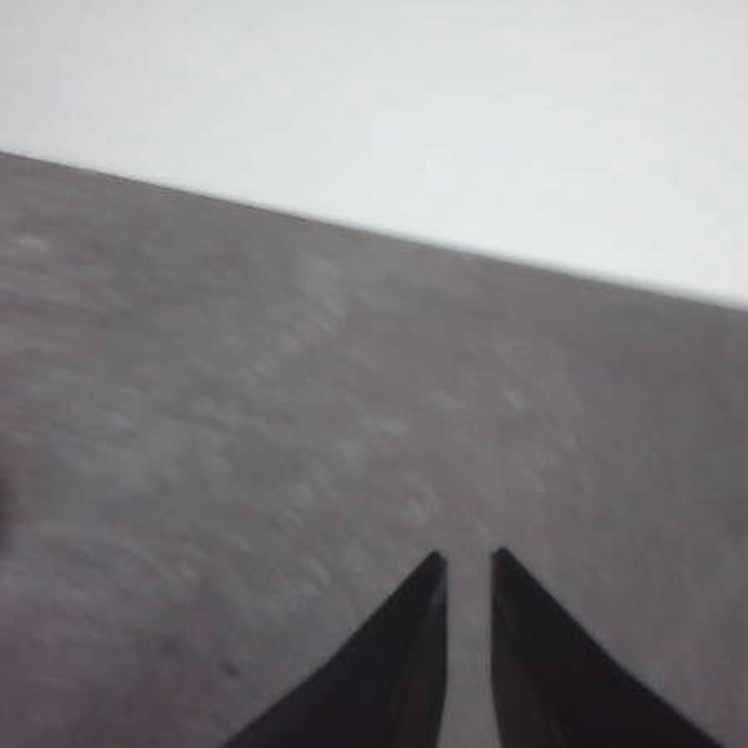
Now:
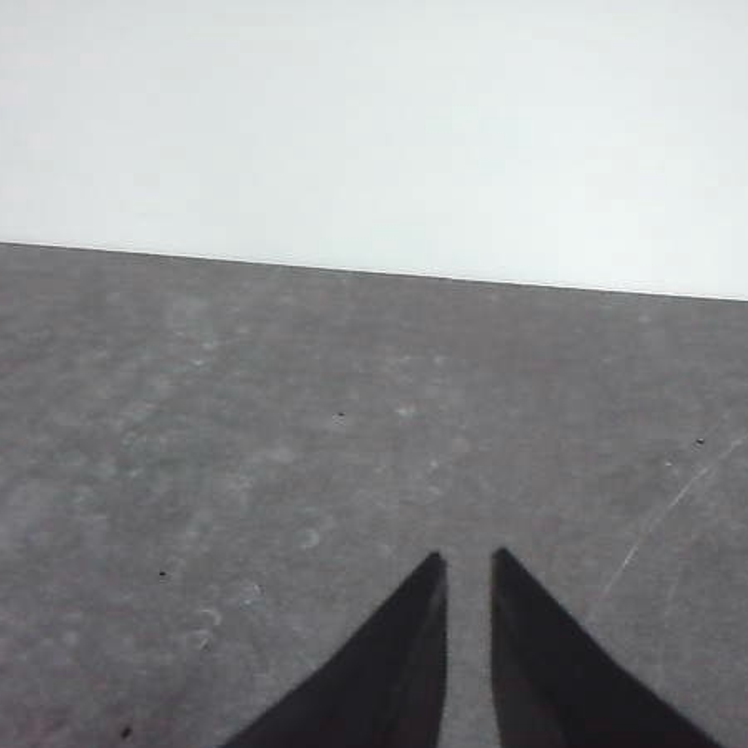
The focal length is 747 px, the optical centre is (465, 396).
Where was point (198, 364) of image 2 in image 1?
[324, 327]
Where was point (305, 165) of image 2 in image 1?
[447, 141]
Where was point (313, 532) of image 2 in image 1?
[419, 507]
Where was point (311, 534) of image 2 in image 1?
[417, 509]
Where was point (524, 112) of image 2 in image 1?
[677, 107]
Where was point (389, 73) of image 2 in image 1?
[544, 57]
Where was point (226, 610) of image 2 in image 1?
[333, 571]
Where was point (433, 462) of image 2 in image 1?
[539, 455]
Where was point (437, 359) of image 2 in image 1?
[554, 351]
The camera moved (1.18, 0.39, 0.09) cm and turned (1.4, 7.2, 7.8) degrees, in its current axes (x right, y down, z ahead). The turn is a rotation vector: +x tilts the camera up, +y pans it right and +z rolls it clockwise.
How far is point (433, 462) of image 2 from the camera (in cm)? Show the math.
In image 1: (539, 455)
Lens distortion: small
With the camera's turn undone = (539, 455) rotated by (-1.4, -7.2, -7.8) degrees = (454, 469)
Parallax in x = 454 − 433 = 21 px
Pixels from centre = 454 − 465 = -11 px
Depth = (focal length × move right − pixels from centre × move ahead) ÷ parallax = (747 × 1.18 − (-11) × 0.09) ÷ 21 = (881.46 − (-0.99)) ÷ 21 = 882.45 ÷ 21 = 42.0 cm
